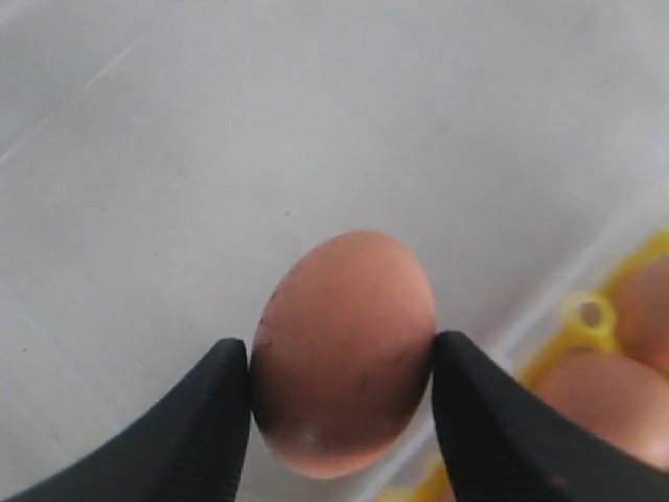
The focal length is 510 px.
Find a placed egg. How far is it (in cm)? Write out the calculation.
Pixel: (340, 360)
Endpoints: (256, 336), (428, 371)
Size in the image = √((428 - 256)² + (371 - 336)²) = 176 px
Physical size ≈ 3.7 cm
Depth = focal length · physical size / size in the image = 510 · 3.7 / 176 = 10.7 cm
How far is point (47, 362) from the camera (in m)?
0.227
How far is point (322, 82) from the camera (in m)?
0.251
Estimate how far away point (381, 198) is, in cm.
23.9
